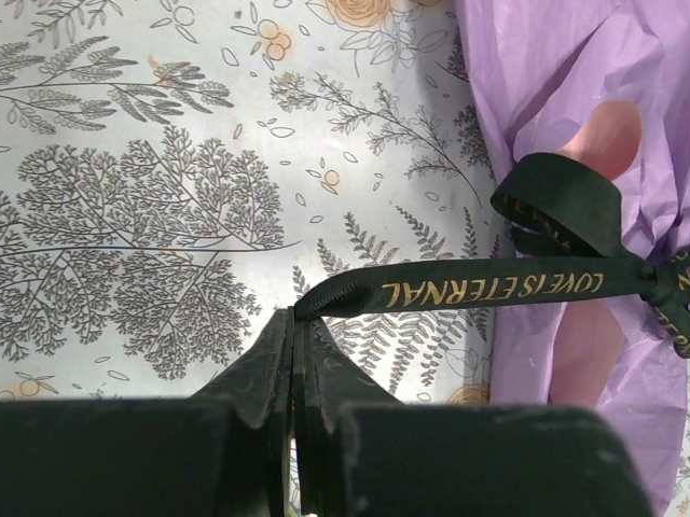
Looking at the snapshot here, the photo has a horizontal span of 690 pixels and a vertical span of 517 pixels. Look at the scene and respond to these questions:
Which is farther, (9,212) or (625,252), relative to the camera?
(625,252)

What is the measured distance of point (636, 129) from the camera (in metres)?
0.235

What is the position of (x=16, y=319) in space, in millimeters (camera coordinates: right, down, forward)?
(-128, 24, 169)

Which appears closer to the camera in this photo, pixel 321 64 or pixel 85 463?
pixel 85 463

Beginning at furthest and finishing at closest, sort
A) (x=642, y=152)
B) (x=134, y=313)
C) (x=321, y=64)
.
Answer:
(x=642, y=152) > (x=321, y=64) > (x=134, y=313)

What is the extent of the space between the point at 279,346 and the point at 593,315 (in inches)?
7.93

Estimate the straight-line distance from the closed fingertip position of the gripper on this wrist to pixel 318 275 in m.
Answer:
0.077

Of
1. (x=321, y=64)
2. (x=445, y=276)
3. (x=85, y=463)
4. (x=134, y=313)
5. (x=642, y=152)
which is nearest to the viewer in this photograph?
(x=85, y=463)

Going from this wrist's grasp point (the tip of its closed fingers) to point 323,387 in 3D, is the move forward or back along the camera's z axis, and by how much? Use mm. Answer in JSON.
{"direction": "back", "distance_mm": 66}

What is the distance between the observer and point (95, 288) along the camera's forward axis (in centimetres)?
18.1

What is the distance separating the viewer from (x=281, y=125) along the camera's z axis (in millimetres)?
211

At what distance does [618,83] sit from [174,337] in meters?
0.256

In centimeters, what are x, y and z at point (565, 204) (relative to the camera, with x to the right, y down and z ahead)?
(9.3, -2.3, 20.5)

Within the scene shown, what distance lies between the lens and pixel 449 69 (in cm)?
24.9

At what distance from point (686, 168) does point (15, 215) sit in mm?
318

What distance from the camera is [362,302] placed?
13.9 cm

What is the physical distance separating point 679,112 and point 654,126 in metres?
0.027

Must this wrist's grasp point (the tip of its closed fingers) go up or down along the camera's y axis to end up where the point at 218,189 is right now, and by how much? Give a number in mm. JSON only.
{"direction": "up", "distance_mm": 51}

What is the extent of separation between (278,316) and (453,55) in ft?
0.613

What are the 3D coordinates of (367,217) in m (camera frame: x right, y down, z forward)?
(0.010, -0.021, 0.233)

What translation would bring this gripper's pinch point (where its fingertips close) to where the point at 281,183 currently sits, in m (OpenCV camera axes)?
(-0.015, -0.055, 0.064)

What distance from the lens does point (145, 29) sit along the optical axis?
18.3 cm

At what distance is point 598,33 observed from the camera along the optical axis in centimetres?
24.1

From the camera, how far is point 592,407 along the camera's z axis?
26.1 cm

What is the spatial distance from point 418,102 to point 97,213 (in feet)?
0.536

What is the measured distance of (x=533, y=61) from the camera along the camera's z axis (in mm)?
236
